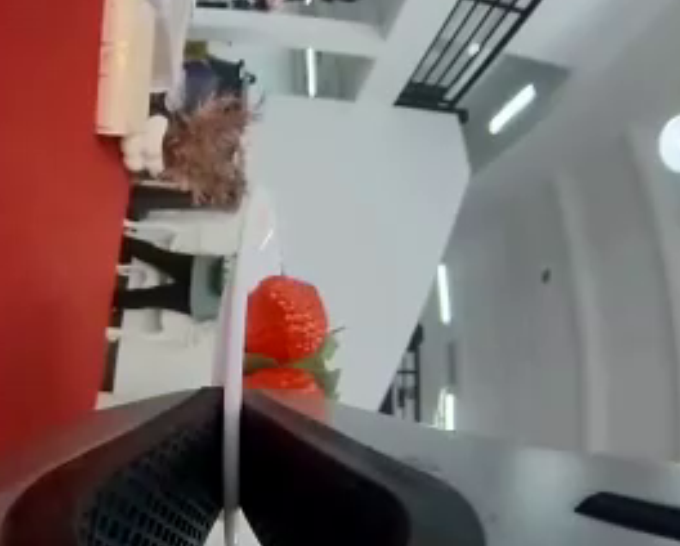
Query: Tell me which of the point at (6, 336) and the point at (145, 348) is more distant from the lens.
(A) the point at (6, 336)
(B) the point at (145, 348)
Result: (B) the point at (145, 348)
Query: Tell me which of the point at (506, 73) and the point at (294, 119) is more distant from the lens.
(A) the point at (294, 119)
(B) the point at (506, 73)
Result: (B) the point at (506, 73)
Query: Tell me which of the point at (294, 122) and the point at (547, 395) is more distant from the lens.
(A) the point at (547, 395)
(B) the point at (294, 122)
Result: (A) the point at (547, 395)
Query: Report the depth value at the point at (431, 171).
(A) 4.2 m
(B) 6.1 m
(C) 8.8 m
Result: (A) 4.2 m
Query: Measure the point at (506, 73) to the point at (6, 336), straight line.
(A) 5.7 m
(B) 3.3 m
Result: (A) 5.7 m
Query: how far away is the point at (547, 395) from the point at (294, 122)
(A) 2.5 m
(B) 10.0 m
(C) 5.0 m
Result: (C) 5.0 m
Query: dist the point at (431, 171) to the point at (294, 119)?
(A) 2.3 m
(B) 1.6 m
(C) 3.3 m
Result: (B) 1.6 m
